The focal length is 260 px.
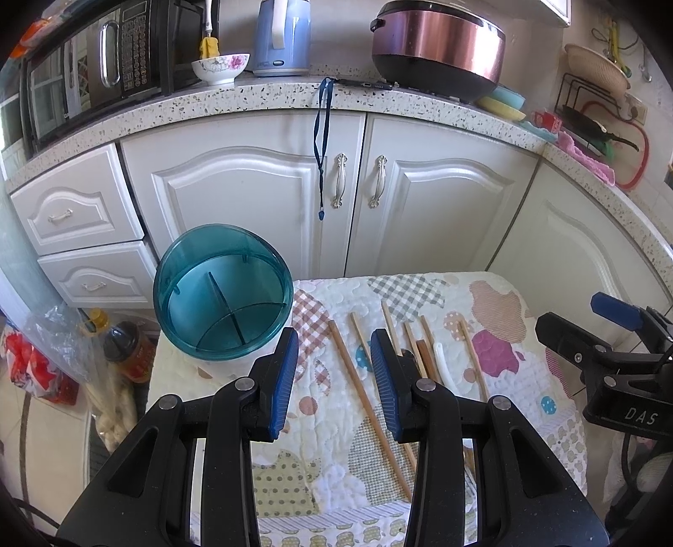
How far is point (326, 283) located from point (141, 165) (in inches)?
15.64

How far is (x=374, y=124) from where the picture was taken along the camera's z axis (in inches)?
14.60

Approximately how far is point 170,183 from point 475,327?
56.7 centimetres

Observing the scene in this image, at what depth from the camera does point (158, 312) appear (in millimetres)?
172

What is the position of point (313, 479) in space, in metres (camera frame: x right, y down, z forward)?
(-0.019, 0.197, 0.194)

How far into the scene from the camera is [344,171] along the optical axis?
1.382 ft

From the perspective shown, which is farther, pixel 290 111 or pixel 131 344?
pixel 131 344

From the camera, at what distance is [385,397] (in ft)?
0.28

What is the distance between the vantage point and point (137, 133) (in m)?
0.29

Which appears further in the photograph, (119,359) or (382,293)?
(119,359)

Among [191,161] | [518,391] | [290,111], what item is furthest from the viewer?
[191,161]

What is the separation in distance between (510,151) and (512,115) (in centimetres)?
16.1

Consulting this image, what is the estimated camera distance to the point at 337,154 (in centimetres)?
40.6

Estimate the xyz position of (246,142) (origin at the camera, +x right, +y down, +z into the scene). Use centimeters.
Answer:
(-13.9, -21.5, 36.4)

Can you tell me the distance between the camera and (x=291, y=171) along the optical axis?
0.42m

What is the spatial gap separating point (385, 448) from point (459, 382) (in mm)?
126

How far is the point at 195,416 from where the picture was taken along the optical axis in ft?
0.22

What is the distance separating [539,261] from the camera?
485 mm

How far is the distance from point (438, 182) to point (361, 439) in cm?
46.6

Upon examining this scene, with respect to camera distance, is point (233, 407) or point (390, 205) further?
point (390, 205)

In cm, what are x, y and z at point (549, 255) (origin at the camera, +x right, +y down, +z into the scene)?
(51.1, -4.6, 45.1)

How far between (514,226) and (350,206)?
46.4cm

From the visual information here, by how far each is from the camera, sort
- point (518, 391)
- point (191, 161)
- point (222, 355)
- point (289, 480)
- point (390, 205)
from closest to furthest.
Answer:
point (222, 355) → point (289, 480) → point (518, 391) → point (191, 161) → point (390, 205)
